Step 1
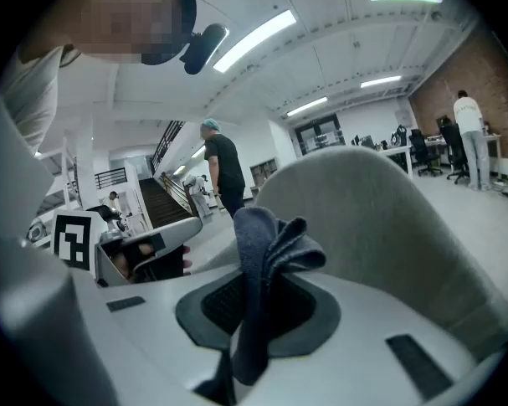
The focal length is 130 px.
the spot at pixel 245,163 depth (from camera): 3.82 metres.
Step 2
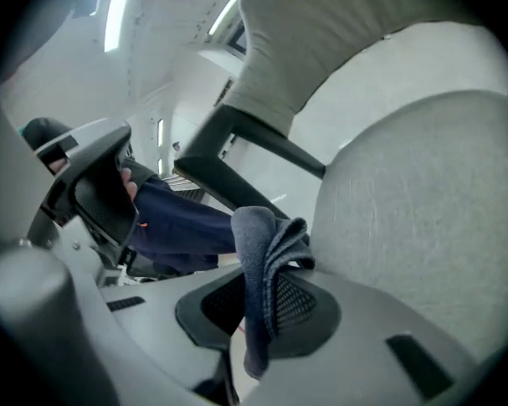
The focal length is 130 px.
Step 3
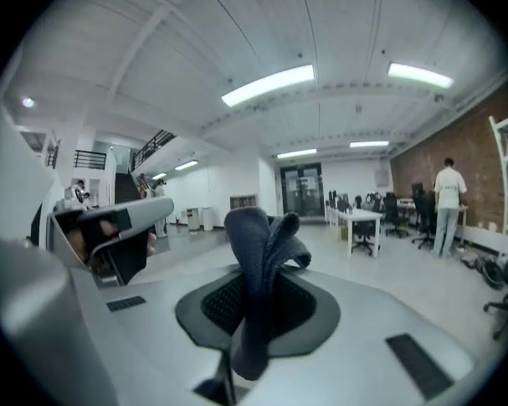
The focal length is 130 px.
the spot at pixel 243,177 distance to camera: 3.61 metres.
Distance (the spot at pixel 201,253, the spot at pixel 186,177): 3.44 metres.
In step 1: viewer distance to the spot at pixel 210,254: 1.76 metres.
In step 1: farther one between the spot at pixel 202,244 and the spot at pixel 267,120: The spot at pixel 267,120.
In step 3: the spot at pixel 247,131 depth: 2.96 metres.
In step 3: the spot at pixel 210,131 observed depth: 2.52 metres.
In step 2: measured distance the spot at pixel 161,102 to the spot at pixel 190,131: 1.34 metres.
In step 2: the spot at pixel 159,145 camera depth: 3.60 metres.
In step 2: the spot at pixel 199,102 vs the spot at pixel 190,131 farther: The spot at pixel 190,131.
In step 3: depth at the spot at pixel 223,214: 3.94 metres.
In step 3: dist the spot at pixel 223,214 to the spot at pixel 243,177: 1.35 metres.
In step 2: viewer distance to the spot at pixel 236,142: 2.98 metres.
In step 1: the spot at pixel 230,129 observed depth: 3.75 metres.
